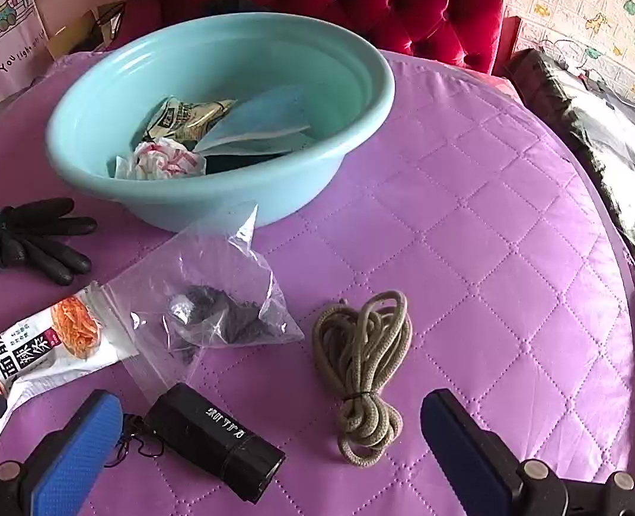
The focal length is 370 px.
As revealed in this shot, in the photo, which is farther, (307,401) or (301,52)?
(301,52)

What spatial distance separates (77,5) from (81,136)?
1.49 metres

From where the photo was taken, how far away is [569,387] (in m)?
0.21

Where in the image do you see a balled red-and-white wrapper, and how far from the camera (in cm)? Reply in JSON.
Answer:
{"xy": [162, 161], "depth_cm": 25.1}

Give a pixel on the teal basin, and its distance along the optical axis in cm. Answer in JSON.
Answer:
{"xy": [241, 68], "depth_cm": 34.3}

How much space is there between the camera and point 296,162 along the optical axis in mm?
182

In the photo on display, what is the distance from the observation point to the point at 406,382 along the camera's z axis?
213 millimetres

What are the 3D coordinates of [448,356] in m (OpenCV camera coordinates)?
(0.087, 0.062, 0.222)

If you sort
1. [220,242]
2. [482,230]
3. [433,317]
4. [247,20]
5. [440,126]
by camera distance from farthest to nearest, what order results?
[440,126] > [247,20] > [482,230] > [433,317] > [220,242]

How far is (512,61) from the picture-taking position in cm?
107.8

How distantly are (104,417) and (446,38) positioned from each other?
1.24 metres

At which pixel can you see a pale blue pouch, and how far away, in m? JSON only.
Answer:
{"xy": [263, 119], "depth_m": 0.291}

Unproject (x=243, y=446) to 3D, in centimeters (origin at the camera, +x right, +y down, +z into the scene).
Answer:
(-3.7, 10.0, 17.2)

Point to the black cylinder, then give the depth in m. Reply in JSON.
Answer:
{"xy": [216, 439], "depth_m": 0.171}

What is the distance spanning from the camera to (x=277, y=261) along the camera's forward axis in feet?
0.86

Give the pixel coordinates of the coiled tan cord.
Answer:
(364, 362)

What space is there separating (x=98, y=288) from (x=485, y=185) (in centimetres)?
34.0

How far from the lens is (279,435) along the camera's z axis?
195 millimetres

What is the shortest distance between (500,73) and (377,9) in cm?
54.4

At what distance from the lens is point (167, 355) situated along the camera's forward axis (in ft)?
0.69

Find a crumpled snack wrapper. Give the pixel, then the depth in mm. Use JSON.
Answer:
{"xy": [186, 113], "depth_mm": 315}

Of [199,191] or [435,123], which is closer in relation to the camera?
[199,191]

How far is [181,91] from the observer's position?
337mm
